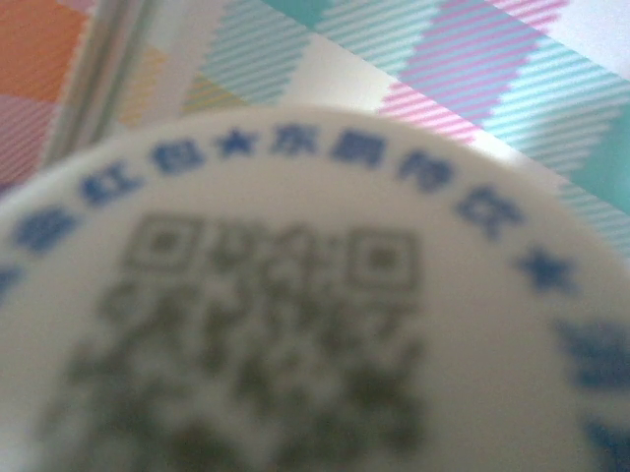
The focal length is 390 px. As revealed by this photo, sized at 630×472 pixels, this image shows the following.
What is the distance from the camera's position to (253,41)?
0.365 m

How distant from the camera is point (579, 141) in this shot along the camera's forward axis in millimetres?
327

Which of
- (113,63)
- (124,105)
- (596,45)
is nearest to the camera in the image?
(596,45)

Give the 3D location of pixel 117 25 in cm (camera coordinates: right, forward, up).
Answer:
(-18.2, 36.3, 20.2)

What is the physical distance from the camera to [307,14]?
0.351 m

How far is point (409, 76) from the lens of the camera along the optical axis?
0.344m

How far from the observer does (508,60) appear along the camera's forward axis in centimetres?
32.7

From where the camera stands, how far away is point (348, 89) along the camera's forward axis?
35.7cm

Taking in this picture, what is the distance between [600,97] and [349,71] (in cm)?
21.1

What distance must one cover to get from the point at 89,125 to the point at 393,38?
0.311 m

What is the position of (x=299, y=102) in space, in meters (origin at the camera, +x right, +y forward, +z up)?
(-0.009, 0.368, 0.128)

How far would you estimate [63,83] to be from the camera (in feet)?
1.189

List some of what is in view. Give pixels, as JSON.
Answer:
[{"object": "printed code", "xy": [295, 324]}]

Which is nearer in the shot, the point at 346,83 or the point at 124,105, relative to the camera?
the point at 346,83

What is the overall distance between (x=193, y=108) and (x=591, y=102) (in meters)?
0.361

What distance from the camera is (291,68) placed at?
1.193ft

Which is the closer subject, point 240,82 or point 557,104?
point 557,104

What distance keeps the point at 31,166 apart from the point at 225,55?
0.740ft
